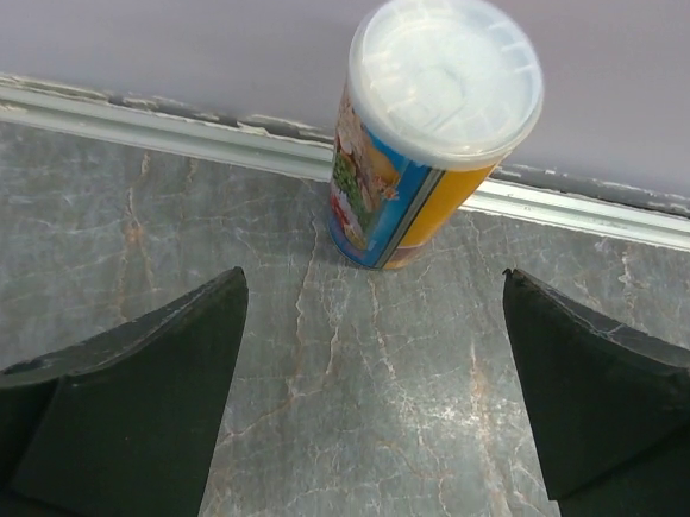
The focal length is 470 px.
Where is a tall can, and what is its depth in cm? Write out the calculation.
Location: (444, 92)
Edge pixels: (349, 63), (479, 184)
Apparent size = √((479 - 349)² + (184 - 63)²) = 178 px
Physical size ≈ 6.0 cm
Depth = focal length · physical size / apparent size = 470 · 6.0 / 178 = 15.8 cm
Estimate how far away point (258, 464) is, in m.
0.23
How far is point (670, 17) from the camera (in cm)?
22.3
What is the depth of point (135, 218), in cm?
26.0
